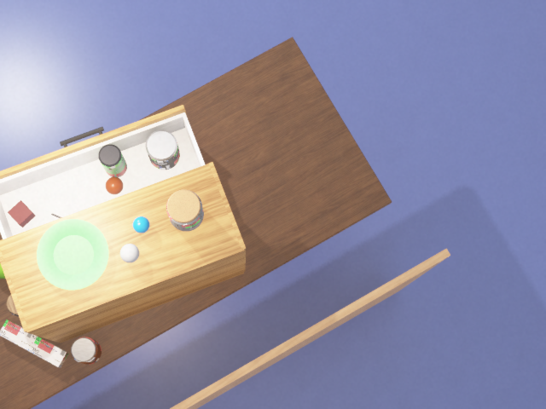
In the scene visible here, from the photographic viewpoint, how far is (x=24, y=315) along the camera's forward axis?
2432 mm

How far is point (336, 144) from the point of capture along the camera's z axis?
9.806ft

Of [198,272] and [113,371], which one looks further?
[113,371]

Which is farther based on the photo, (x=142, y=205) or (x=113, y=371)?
(x=113, y=371)

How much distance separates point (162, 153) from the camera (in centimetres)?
254.2

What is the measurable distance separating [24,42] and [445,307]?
5.511 ft

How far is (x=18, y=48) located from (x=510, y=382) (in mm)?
1989

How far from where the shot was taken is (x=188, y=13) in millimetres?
3774

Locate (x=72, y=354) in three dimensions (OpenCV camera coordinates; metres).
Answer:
(-0.504, 0.377, 2.763)

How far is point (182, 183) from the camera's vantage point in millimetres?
2495

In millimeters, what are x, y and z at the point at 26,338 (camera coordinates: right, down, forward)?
(-638, 347, 2833)

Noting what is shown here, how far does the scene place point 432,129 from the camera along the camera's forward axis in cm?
372.6

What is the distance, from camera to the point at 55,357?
2827 mm

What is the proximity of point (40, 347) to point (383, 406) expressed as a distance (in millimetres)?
1236

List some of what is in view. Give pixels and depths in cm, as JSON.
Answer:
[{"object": "cube", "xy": [21, 214], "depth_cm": 257.6}, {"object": "ball", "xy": [130, 253], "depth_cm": 242.1}]

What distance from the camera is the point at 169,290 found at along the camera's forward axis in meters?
2.674

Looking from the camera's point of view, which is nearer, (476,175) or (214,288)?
(214,288)

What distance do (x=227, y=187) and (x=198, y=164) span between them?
31.7 cm
